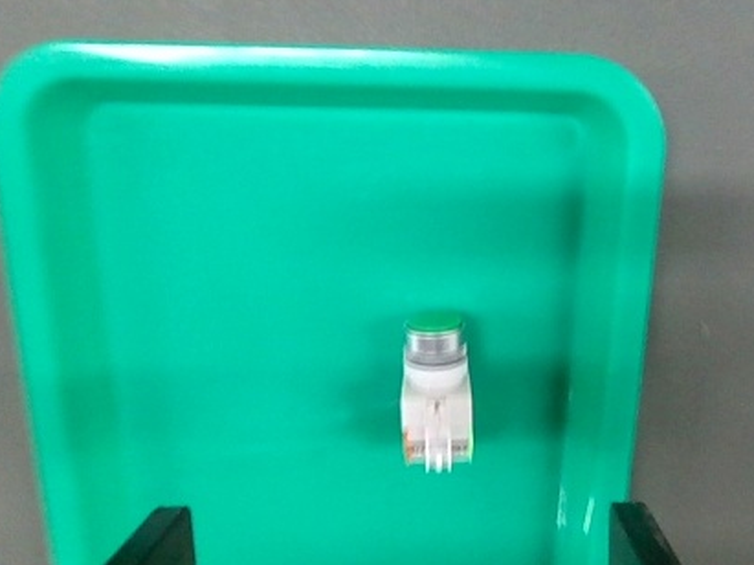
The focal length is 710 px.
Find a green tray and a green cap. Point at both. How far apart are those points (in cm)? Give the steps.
Green tray: pixel (33, 296), depth ≈ 29.1 cm
Green cap: pixel (435, 323), depth ≈ 30.9 cm
Offset across the image ≈ 16.6 cm
Depth offset = 30.9 - 29.1 = 1.8 cm
Straight-line distance = sqrt(offset across the image^2 + depth offset^2) = sqrt(16.6^2 + 1.8^2) = 16.7 cm
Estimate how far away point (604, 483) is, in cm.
32.1
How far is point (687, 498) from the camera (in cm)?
35.8
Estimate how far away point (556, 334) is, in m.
0.328
